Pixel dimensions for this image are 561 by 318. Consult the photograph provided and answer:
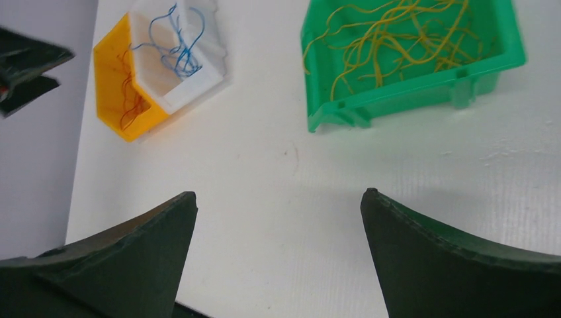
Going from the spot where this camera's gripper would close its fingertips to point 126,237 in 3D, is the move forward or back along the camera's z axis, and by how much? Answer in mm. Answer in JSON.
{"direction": "back", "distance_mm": 64}

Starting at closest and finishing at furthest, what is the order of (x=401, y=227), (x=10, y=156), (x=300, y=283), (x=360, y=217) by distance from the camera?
(x=401, y=227) → (x=360, y=217) → (x=300, y=283) → (x=10, y=156)

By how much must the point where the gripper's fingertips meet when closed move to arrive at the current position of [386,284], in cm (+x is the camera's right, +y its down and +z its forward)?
(4.5, 3.3, -3.3)

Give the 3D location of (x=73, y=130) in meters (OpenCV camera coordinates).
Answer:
(-0.524, -0.078, 0.716)

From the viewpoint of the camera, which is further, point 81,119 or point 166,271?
point 81,119

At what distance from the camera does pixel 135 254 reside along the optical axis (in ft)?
0.286

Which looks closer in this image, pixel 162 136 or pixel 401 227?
pixel 401 227

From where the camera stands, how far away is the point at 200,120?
0.453 m

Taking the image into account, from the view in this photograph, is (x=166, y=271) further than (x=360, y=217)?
No

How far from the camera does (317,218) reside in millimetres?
326

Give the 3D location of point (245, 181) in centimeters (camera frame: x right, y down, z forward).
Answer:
(-4.9, 2.8, 39.0)

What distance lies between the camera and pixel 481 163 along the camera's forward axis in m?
0.247

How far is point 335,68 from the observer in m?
0.320

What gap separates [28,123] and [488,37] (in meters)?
0.849

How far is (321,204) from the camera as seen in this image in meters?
0.326

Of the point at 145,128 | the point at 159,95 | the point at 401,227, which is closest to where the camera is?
the point at 401,227

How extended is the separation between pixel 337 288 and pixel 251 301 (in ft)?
0.399

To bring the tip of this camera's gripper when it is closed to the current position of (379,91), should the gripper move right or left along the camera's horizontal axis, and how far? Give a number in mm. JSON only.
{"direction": "right", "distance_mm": 80}

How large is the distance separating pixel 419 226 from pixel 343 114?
0.173m

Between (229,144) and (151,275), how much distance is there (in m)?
0.323

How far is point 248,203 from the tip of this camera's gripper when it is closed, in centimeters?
24.0

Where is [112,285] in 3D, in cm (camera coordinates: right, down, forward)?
(-4.5, 3.3, 7.6)

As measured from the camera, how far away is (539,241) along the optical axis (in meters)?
0.222

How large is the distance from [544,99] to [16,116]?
89.4 cm

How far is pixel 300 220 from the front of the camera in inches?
13.31

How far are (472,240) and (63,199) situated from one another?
2.848ft

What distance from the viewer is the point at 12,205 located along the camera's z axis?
63.1 centimetres
